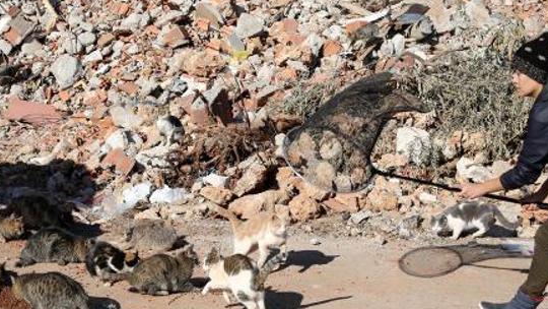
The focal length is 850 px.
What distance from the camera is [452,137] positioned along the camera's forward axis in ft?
31.7

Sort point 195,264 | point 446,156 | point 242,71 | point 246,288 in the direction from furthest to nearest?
point 242,71, point 446,156, point 195,264, point 246,288

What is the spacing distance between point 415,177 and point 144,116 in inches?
144

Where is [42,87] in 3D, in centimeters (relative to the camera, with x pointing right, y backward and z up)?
(-345, -1264, 99)

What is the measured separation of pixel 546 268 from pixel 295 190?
146 inches

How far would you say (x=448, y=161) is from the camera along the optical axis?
375 inches

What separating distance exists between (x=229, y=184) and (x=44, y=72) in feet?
16.7

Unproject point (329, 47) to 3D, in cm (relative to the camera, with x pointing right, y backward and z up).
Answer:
(78, -1211, 152)

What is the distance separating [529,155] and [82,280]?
149 inches

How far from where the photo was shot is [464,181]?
9285 millimetres

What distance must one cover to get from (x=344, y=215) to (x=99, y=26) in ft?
21.6

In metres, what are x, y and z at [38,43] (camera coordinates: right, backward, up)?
(-3.76, -13.55, 1.77)

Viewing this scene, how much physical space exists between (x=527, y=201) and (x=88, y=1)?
1001 centimetres

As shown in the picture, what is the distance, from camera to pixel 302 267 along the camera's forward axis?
7361 mm

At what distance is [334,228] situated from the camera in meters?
8.38

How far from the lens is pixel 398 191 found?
8.98 m

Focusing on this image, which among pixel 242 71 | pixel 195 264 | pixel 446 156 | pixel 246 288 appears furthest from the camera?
pixel 242 71

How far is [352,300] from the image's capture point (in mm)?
6550

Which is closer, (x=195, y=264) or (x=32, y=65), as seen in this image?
(x=195, y=264)

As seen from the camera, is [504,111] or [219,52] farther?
[219,52]

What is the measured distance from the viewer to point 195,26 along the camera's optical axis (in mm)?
13090

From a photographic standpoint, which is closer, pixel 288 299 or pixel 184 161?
pixel 288 299

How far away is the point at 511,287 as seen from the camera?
674cm
